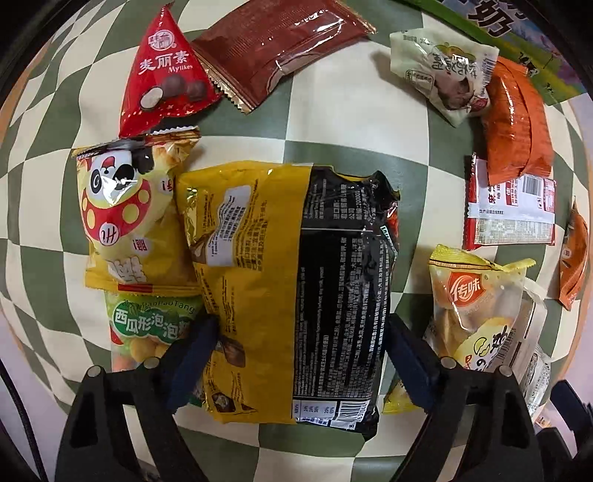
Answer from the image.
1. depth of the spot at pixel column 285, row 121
10.4 centimetres
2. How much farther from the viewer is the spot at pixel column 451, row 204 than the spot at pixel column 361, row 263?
3.4 centimetres
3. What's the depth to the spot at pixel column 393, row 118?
10.4 centimetres
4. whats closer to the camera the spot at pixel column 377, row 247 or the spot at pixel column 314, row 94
the spot at pixel column 377, row 247
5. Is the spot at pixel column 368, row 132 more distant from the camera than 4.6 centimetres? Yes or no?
yes
